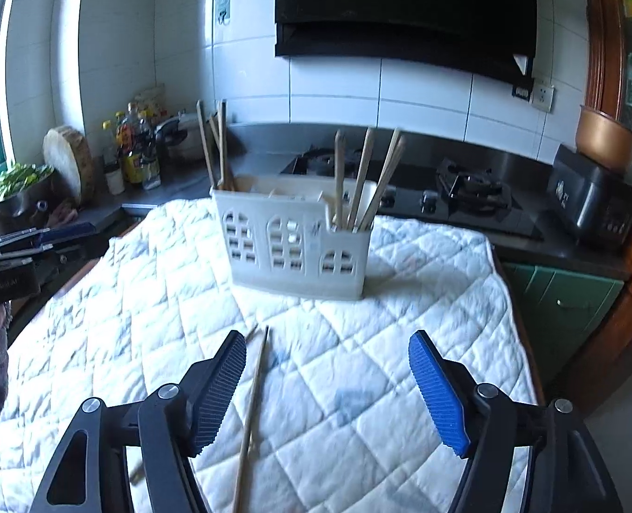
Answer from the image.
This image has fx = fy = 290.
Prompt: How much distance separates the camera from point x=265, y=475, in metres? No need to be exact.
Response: The camera is 0.19 metres from point x=265, y=475.

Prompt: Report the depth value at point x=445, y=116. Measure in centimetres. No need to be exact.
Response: That's 87 centimetres.

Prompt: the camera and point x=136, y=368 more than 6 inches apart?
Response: Yes.

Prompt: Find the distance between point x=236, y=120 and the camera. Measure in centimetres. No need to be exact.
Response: Looks like 106 centimetres.

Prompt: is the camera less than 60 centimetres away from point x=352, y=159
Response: No.

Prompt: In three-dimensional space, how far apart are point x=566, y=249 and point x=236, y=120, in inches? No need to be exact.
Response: Looks like 48 inches.

